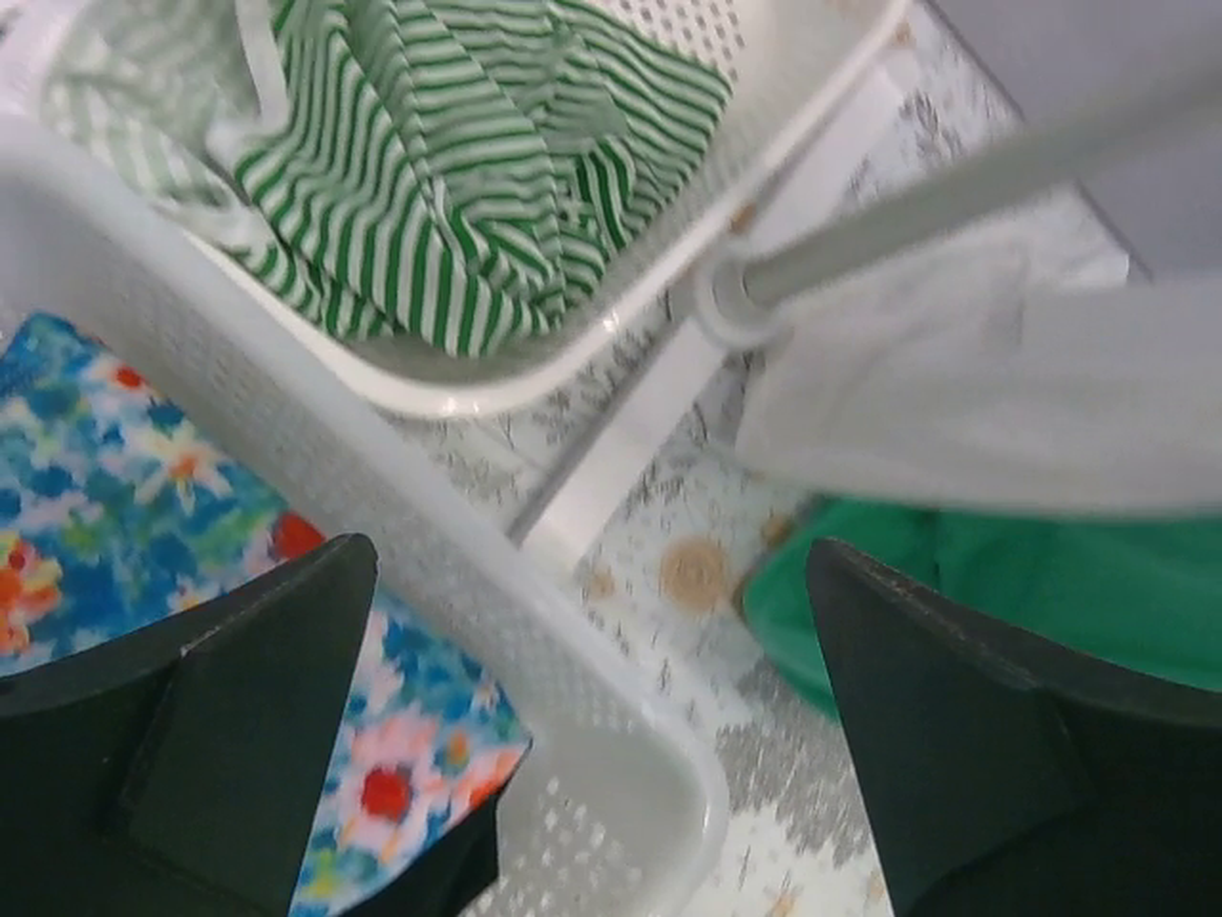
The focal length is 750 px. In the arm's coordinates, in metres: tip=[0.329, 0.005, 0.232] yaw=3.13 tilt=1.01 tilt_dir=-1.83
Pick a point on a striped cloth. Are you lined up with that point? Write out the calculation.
Striped cloth: pixel (440, 167)
Going straight down, the gripper lands at: (472, 544)
Gap right in the image: about -0.010 m
Gap up in the image: about 0.143 m
Image right, in the arm's axes = (cos(yaw), sin(yaw)) = (cos(3.13), sin(3.13)) = (-1.000, 0.012)
Image up, in the arm's axes = (-sin(yaw), cos(yaw)) = (-0.012, -1.000)
Move = gap right * image right + gap up * image up = -0.010 * (-1.000, 0.012) + 0.143 * (-0.012, -1.000) = (0.008, -0.143) m
Target = tip + move = (0.329, 0.005) + (0.008, -0.143) = (0.337, -0.138) m
Length of the move = sqrt(0.008^2 + (-0.143)^2) = 0.143 m
Lined up (within 0.02 m)? 0.143 >= 0.02, so no
